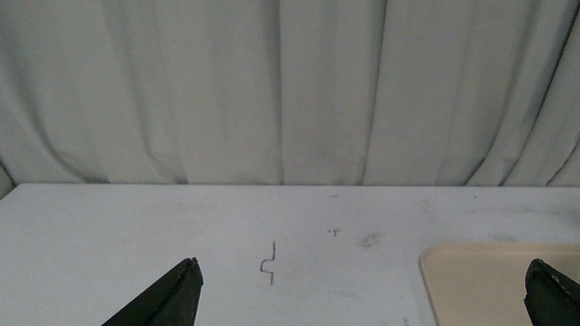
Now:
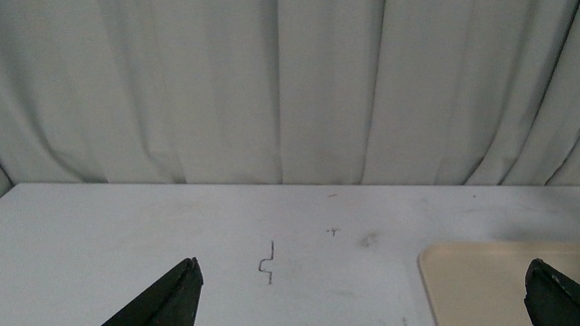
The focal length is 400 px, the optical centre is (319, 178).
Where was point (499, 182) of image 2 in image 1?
[500, 183]
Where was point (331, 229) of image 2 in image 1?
[333, 230]
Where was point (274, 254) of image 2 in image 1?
[275, 255]
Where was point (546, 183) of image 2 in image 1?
[547, 184]
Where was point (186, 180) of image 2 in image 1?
[187, 181]
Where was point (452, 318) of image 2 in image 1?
[454, 318]
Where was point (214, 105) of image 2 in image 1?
[215, 105]
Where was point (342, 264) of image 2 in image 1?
[344, 265]
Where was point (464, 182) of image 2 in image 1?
[465, 183]
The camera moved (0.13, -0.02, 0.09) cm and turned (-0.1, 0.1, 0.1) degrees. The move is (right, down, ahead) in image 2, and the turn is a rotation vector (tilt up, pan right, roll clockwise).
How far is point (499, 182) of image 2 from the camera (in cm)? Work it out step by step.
Match in image 1: (500, 183)
Lens distortion: small
With the camera's turn undone = (500, 183) rotated by (0.1, -0.1, -0.1) degrees = (499, 182)
Disparity in x = 499 - 499 = 0 px, too small to triangulate
Estimated depth ~ 61.0 cm
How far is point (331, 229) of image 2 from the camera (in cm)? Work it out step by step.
Match in image 1: (333, 230)
Lens distortion: small
With the camera's turn undone = (333, 230) rotated by (0.1, -0.1, -0.1) degrees = (332, 229)
Disparity in x = 332 - 331 = 1 px, too small to triangulate
Estimated depth ~ 51.7 cm
